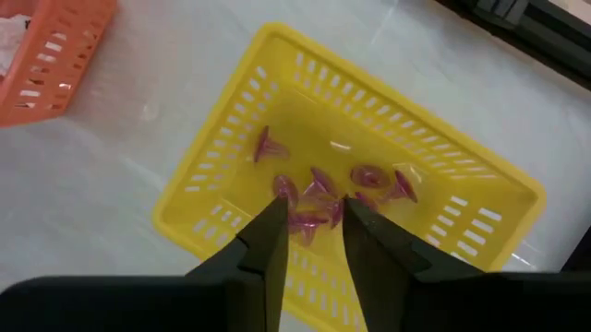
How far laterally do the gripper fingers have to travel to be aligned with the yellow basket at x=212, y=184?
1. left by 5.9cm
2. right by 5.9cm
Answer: 1. left by 5.9cm
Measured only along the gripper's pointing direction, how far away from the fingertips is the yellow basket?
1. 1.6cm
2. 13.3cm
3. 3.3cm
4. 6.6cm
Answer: 4. 6.6cm
